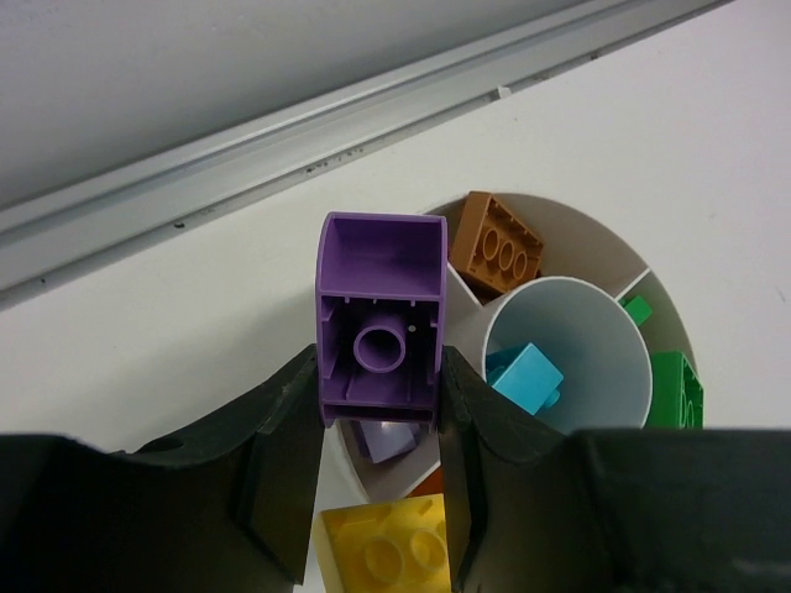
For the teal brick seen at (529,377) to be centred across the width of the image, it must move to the left.
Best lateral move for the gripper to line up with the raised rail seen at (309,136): left.
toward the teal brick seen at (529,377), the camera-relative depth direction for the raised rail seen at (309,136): closer
